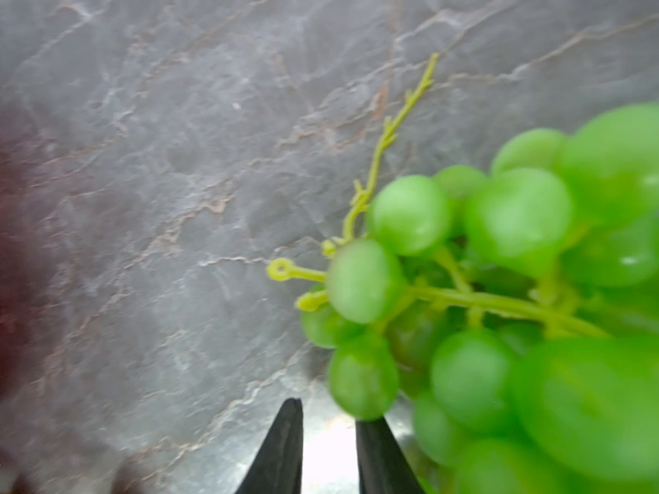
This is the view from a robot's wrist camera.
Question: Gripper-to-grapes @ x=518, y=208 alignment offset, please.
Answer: right: 1.4 in, up: 2.8 in

